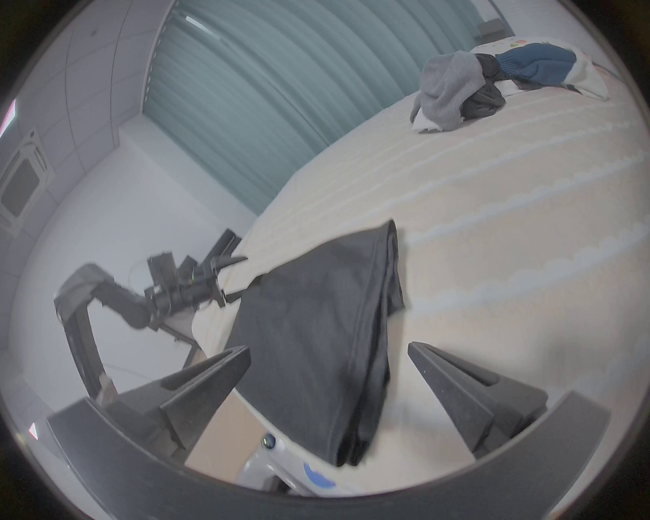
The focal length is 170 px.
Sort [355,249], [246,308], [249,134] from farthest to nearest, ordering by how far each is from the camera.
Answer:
[249,134], [246,308], [355,249]

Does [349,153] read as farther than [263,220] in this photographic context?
No

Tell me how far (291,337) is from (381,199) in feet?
0.756

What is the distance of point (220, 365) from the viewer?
65mm

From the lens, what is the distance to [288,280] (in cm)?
25.6

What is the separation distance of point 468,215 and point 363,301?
0.434 ft

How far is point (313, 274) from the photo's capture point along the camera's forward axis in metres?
0.222

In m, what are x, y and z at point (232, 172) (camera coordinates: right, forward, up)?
(-1.222, 2.018, 1.165)

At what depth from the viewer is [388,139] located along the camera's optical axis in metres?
0.412

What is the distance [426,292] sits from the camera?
0.130 m

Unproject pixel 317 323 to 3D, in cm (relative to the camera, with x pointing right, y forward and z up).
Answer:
(-0.8, 17.9, -6.6)

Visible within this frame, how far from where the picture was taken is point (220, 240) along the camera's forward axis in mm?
2193

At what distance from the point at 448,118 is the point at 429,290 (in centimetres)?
31.1

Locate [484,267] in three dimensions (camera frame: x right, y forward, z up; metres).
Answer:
(0.121, 0.105, -0.005)

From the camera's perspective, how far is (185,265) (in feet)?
5.859

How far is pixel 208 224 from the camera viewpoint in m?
2.308

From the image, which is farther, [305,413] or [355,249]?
[355,249]

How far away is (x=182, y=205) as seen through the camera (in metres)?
2.094

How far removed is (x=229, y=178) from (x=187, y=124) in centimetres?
94.5

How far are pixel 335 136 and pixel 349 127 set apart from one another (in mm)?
153

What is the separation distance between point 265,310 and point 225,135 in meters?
2.260

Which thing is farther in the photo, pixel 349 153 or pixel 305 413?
pixel 349 153

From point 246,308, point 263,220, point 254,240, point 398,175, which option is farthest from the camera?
point 263,220
